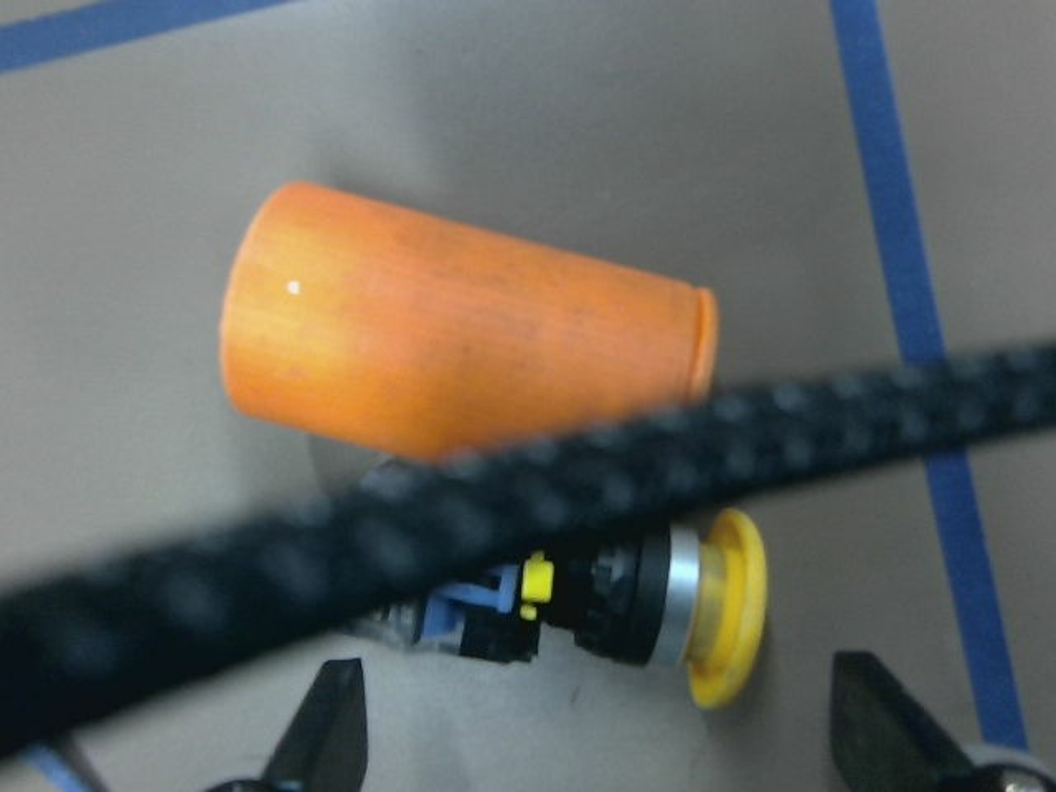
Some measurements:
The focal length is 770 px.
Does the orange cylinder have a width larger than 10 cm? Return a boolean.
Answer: false
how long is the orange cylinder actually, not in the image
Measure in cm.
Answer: Tip to tip, the orange cylinder measures about 7.4 cm.
